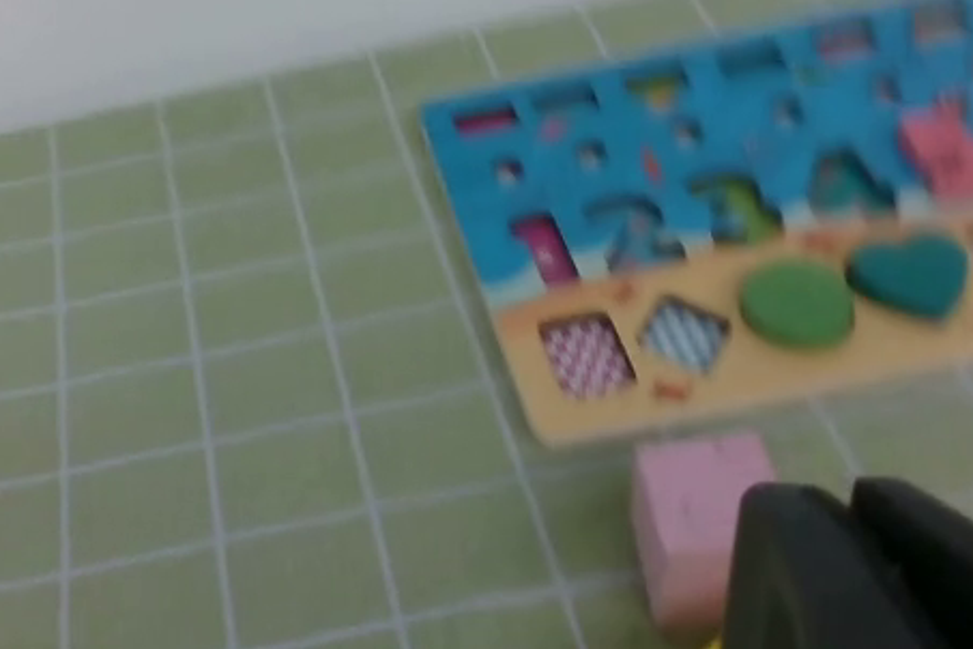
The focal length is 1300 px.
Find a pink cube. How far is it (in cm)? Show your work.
Pixel: (690, 484)
Edges: (703, 439), (703, 628)
Size in pixels = 628 - 439 = 189 px
Real size: about 5.2 cm
Distance from the camera = focal length * real size / size in pixels = 1300 * 5.2 / 189 = 35.8 cm
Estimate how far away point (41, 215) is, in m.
0.555
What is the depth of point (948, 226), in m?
0.473
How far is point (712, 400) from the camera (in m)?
0.432
